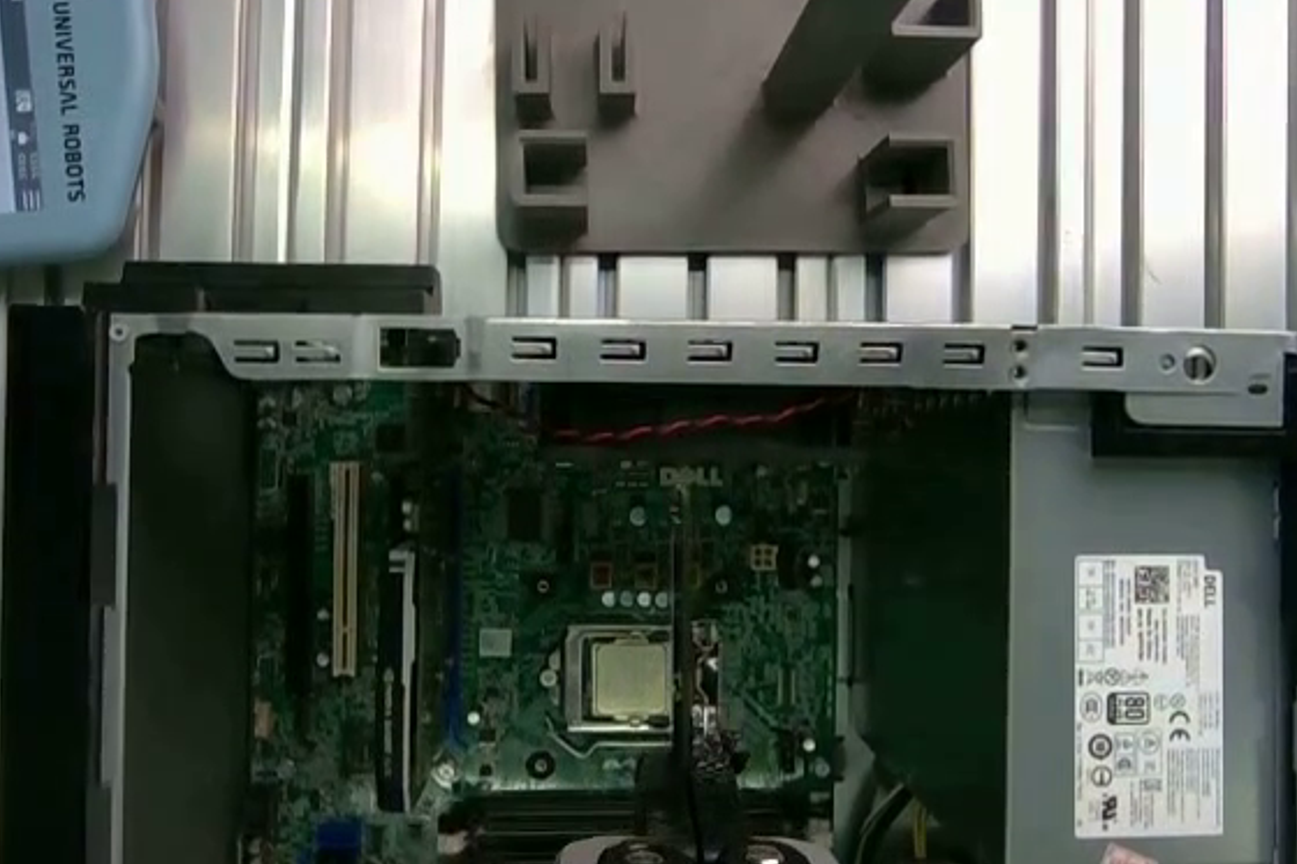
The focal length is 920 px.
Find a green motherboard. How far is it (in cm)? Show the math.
Pixel: (478, 591)
Edge pixels: (253, 661), (834, 670)
Size in pixels = √((834 − 253)² + (670 − 661)²) = 581 px
True size ≈ 24.2 cm
Depth = focal length × true size / size in pixels = 920 × 24.2 / 581 = 38.3 cm
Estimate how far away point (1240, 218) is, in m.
0.415
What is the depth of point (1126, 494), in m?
0.251
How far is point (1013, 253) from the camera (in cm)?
40.9
